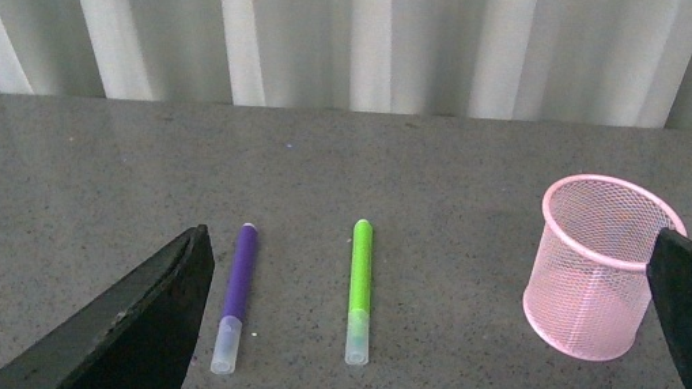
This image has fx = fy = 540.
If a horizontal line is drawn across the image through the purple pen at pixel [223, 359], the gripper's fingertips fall above it.
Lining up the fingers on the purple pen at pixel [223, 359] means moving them 0.110 m left and 0.236 m down.
